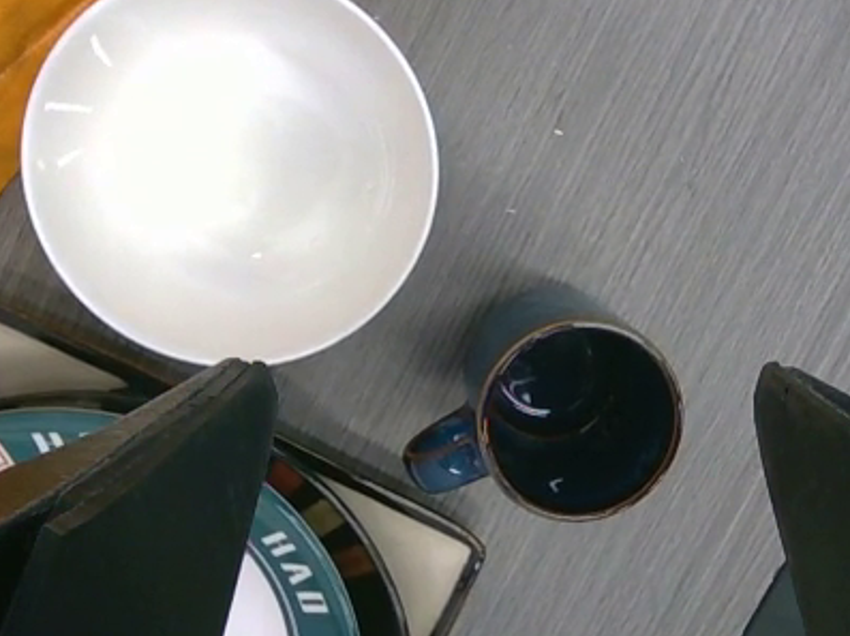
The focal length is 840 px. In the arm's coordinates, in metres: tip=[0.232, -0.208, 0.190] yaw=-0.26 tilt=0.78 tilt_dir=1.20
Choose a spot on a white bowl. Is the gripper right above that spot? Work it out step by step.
White bowl: at (232, 153)
Going straight down, the gripper lands at: (467, 279)
Error right in the picture: about -0.082 m
Error up in the picture: about 0.048 m
Picture right, in the arm's axes = (cos(yaw), sin(yaw)) = (cos(-0.26), sin(-0.26)) = (0.966, -0.257)
Picture up, in the arm's axes = (-sin(yaw), cos(yaw)) = (0.257, 0.966)
Move = error right * picture right + error up * picture up = -0.082 * (0.966, -0.257) + 0.048 * (0.257, 0.966) = (-0.067, 0.067) m
Target = tip + move = (0.232, -0.208) + (-0.067, 0.067) = (0.165, -0.141) m
Length of the move = sqrt((-0.067)^2 + 0.067^2) = 0.095 m
Lined up (within 0.02 m)? 0.095 >= 0.02, so no
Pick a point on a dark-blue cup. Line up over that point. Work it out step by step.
Dark-blue cup: at (568, 420)
Going straight down, the gripper lands at: (467, 279)
Error right in the picture: about 0.035 m
Error up in the picture: about -0.050 m
Picture right, in the arm's axes = (cos(yaw), sin(yaw)) = (cos(-0.26), sin(-0.26)) = (0.966, -0.257)
Picture up, in the arm's axes = (-sin(yaw), cos(yaw)) = (0.257, 0.966)
Move = error right * picture right + error up * picture up = 0.035 * (0.966, -0.257) + (-0.050) * (0.257, 0.966) = (0.021, -0.057) m
Target = tip + move = (0.232, -0.208) + (0.021, -0.057) = (0.253, -0.265) m
Length of the move = sqrt(0.021^2 + (-0.057)^2) = 0.061 m
Lined up to begin with (within 0.02 m)? 0.061 >= 0.02, so no
